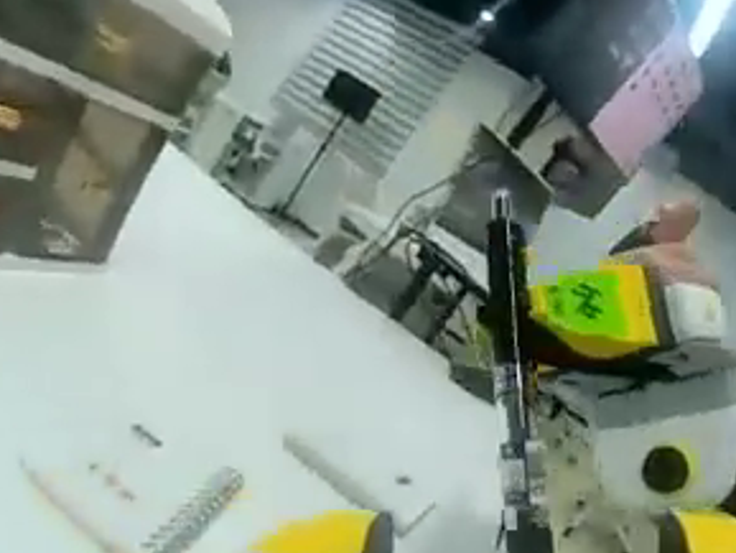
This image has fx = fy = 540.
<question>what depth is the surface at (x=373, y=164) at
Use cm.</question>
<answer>518.1 cm.</answer>
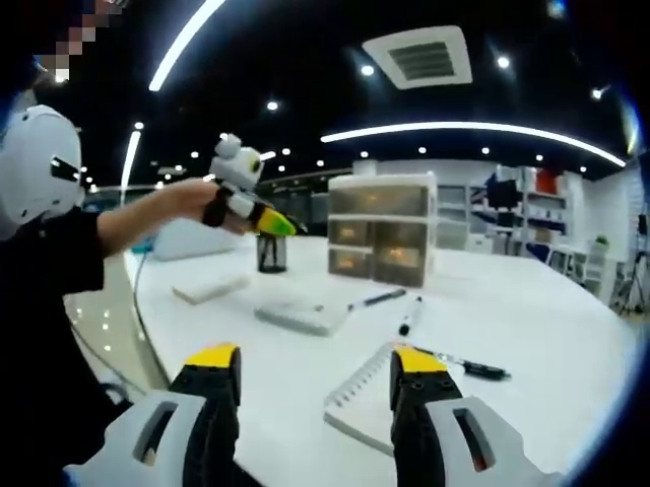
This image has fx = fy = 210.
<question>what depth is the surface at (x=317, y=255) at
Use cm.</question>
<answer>80.9 cm.</answer>
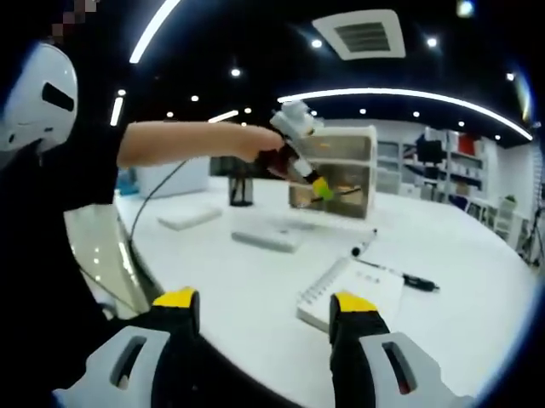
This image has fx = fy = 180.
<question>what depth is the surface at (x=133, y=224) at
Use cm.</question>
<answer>36.0 cm.</answer>
